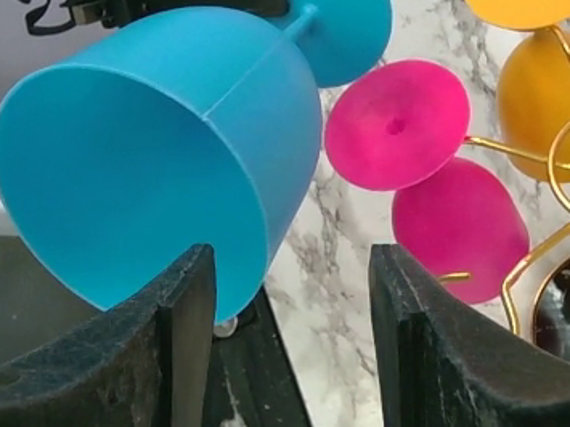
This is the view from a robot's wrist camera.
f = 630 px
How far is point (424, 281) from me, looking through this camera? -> 0.114m, roughly.
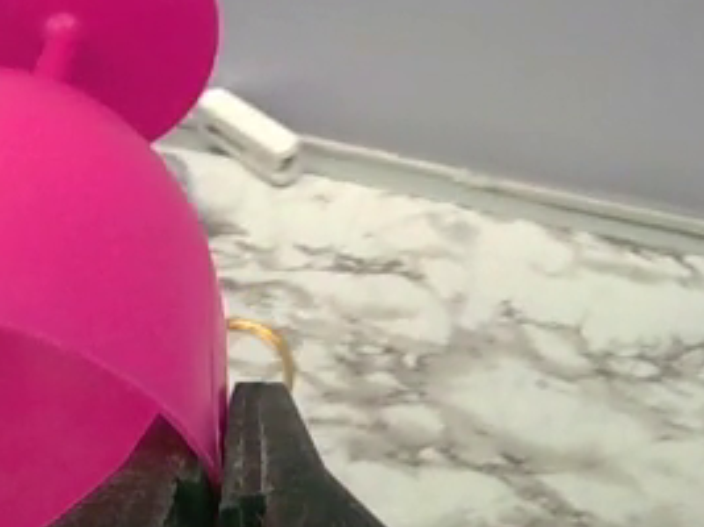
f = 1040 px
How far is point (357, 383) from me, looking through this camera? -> 0.719m, roughly.
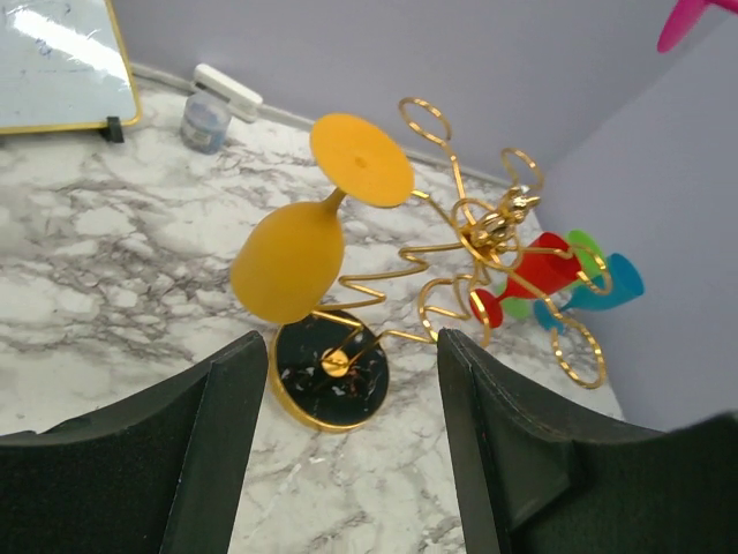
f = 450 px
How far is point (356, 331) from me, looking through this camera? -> 0.566m, roughly.
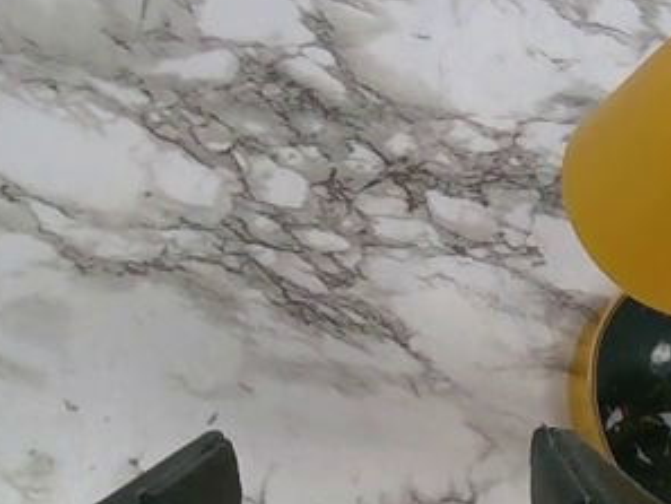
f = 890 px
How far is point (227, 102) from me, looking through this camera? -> 0.437m, roughly.
